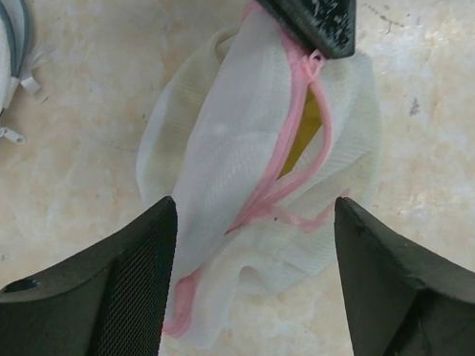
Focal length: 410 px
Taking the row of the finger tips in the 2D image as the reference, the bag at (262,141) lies above it.
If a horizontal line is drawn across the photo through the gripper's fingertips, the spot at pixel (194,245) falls below it.
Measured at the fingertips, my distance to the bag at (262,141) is 1 in.
